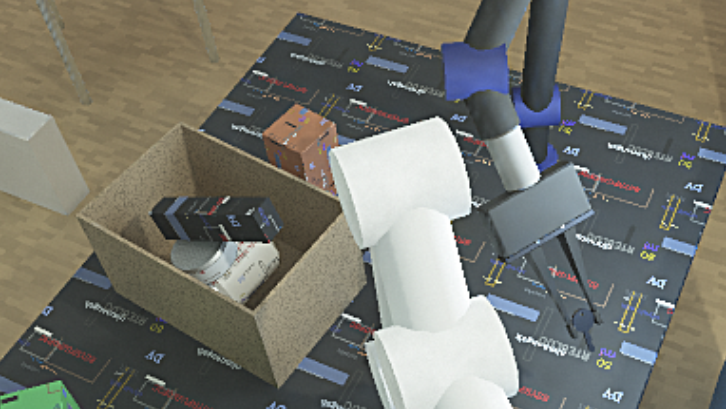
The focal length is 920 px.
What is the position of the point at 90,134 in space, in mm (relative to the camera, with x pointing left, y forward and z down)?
(748, 2593, -190)

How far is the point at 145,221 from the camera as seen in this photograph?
1326 millimetres

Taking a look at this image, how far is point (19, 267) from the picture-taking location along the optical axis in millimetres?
2303

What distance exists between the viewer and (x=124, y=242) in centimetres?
117.5

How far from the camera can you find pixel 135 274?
4.050 ft

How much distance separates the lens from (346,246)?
121.0 centimetres

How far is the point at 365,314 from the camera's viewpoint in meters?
1.272

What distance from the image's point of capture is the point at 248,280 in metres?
1.254

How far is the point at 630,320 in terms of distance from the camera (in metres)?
1.223

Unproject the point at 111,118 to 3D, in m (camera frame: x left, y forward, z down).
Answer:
(0.700, 2.626, -0.235)
